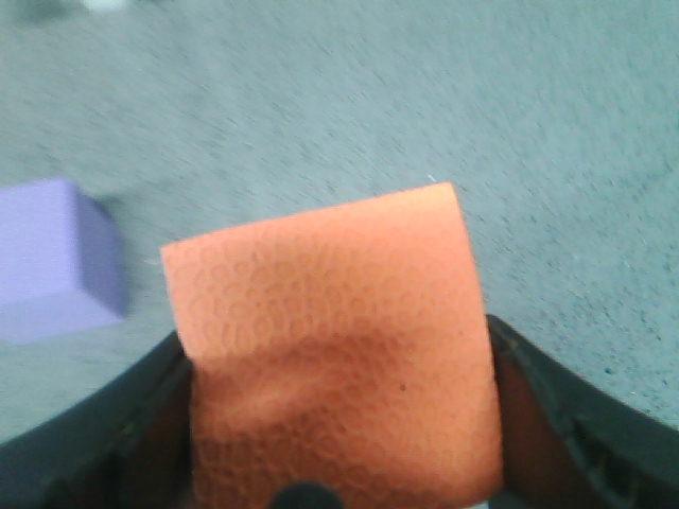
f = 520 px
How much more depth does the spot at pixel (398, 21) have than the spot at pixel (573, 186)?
2.4 in.
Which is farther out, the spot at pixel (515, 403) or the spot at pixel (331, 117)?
The spot at pixel (331, 117).
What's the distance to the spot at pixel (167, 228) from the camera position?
12.7 in.
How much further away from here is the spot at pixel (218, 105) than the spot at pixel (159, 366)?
10.9 in.
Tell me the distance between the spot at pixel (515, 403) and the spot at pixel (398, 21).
14.3 in.
